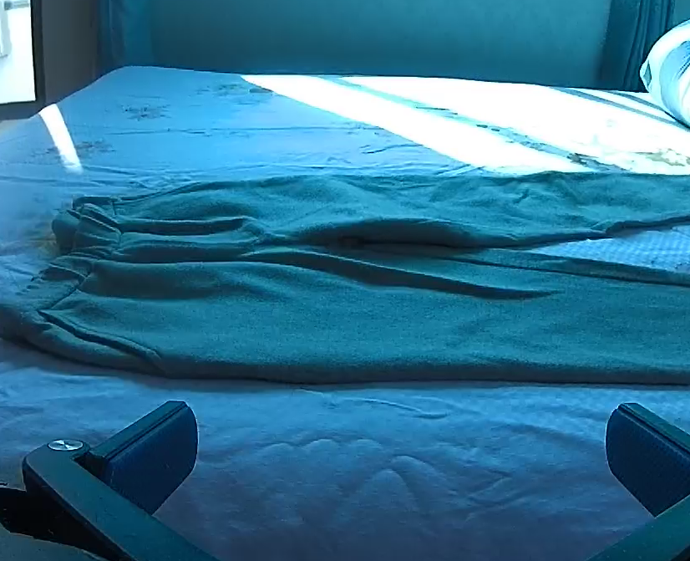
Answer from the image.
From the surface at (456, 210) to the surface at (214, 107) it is 26 inches.
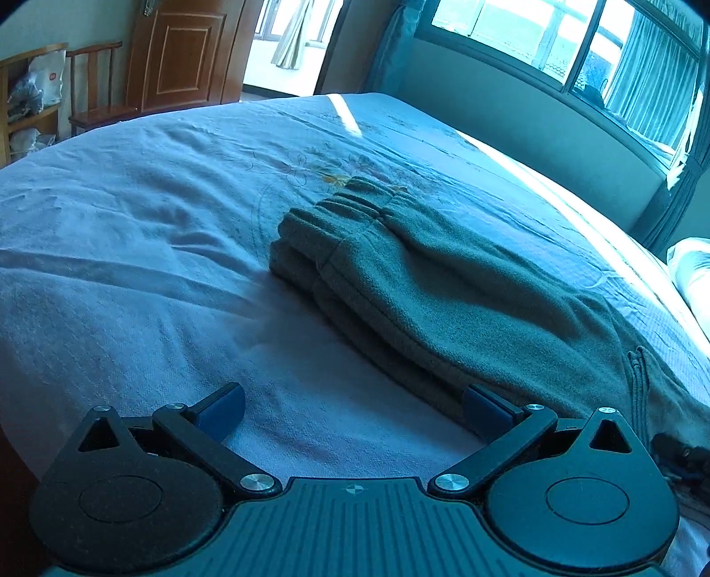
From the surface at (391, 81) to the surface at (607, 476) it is 67 inches.
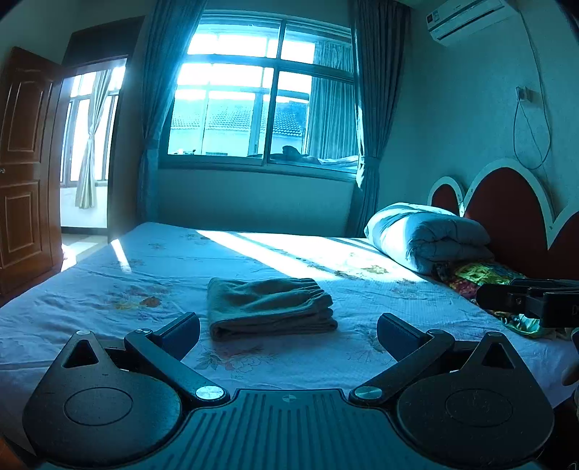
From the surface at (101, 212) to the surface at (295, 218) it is 107 inches.
